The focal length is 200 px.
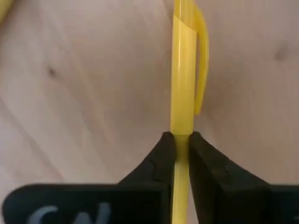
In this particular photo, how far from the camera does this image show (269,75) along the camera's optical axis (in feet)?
0.395

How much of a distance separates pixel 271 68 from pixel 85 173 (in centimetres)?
14.0

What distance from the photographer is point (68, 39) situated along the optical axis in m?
0.116

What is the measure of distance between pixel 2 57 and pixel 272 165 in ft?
0.602

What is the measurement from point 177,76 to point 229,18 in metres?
0.049

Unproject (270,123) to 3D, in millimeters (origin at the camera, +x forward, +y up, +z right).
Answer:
(129, -8, 80)

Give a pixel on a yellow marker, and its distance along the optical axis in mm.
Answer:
(182, 74), 99 mm

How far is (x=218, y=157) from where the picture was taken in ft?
0.246

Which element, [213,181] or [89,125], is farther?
[89,125]

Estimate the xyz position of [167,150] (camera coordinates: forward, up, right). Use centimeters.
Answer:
(8.3, -1.6, 0.7)

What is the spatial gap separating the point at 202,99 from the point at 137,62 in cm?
4.5

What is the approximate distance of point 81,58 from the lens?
119mm

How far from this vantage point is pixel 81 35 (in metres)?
0.115

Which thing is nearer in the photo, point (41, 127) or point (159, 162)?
point (159, 162)

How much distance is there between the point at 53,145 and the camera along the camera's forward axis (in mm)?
136

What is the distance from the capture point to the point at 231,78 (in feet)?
0.401

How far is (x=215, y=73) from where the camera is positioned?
120 millimetres

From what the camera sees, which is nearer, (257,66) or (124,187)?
(124,187)
